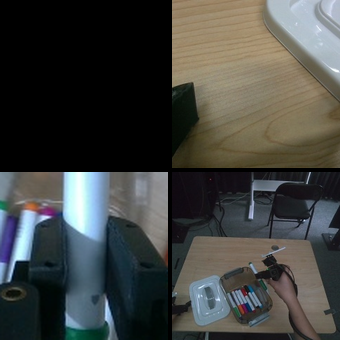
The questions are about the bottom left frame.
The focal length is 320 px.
- am i right that point (51, 299) is further from camera than point (31, 225)
= No.
- Compute the norm of the vector from point (31, 225) to point (102, 273). Measure in millimetres.
= 206
- what's the gap in depth from point (76, 235) to point (60, 177)
Measure in millimetres.
= 222
- In three-dimensional space, how far apart are point (51, 299) and point (38, 212)? Measure in millimetres.
= 232
- How far away from the viewer does point (102, 273) sit? Measure in millimetres.
= 99
